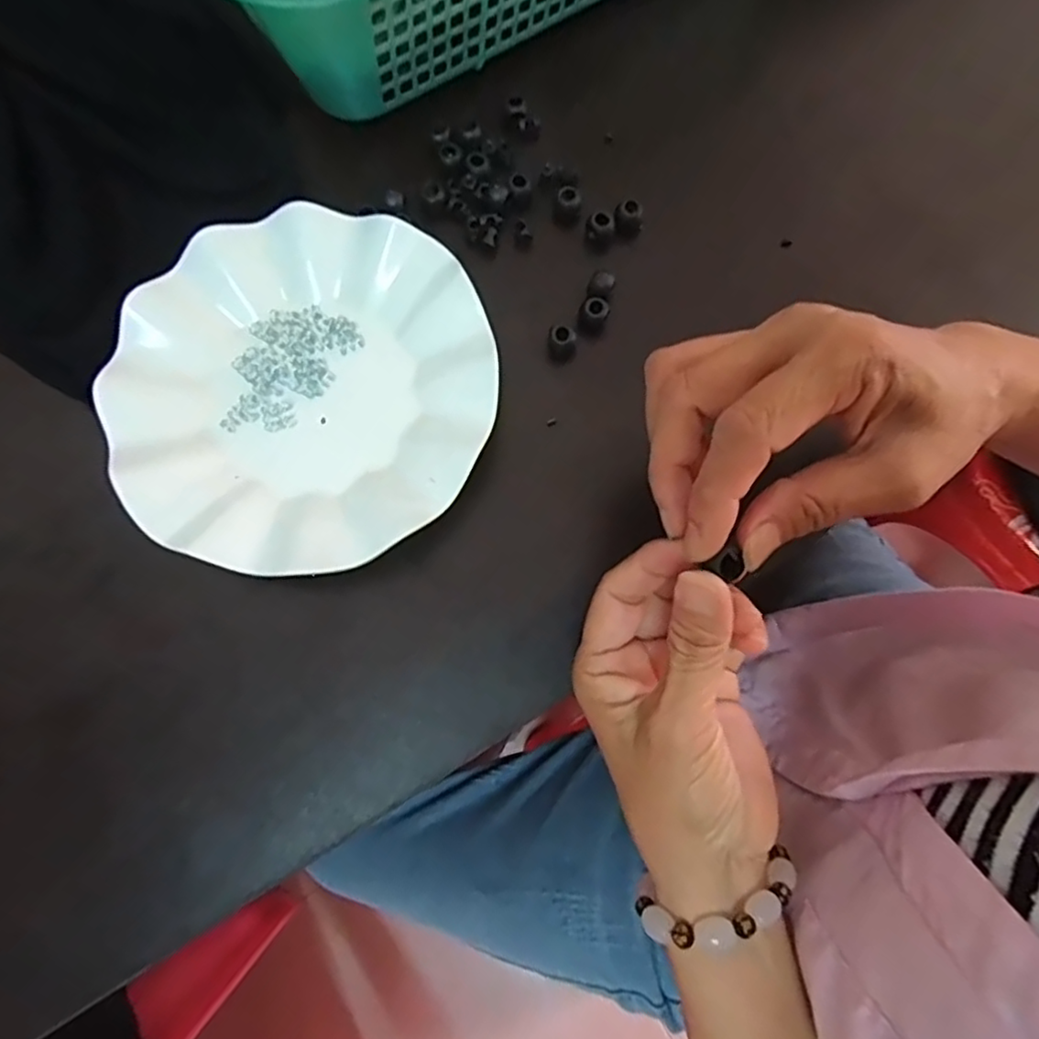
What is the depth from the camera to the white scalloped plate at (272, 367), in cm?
31.4
